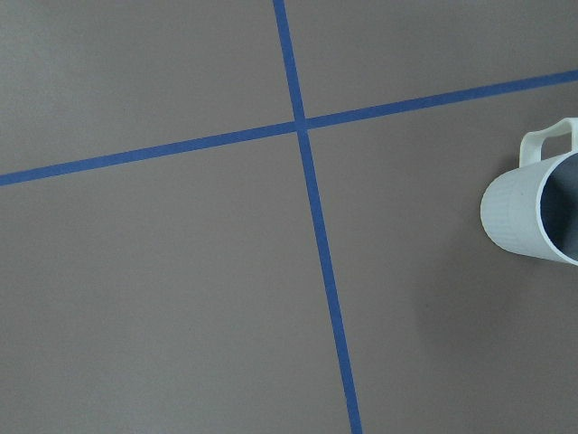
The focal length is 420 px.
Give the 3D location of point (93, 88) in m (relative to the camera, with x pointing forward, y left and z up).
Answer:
(0.392, 0.183, 0.123)

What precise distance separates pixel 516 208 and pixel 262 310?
23.0 centimetres

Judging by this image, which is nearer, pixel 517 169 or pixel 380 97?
pixel 517 169

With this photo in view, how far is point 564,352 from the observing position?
386mm

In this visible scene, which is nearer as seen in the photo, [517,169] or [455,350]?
[517,169]

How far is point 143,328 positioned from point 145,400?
6.6 centimetres

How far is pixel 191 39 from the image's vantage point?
0.39m

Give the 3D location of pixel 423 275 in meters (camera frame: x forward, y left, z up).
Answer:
(0.388, -0.123, -0.052)

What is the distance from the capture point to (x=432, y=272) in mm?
388

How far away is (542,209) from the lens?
38.1cm

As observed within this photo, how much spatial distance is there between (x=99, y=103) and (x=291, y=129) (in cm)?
18.0

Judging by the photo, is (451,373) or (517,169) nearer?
(517,169)

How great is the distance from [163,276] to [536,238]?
1.021ft

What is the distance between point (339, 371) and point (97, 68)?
36.1cm

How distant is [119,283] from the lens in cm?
39.0

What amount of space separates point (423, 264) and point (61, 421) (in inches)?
14.43

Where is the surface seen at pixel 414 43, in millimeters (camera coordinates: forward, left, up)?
(389, -116, 163)

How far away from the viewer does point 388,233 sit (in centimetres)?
38.9

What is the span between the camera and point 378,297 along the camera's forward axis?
388 millimetres

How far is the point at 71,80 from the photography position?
15.44 inches

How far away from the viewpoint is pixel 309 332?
1.274 feet
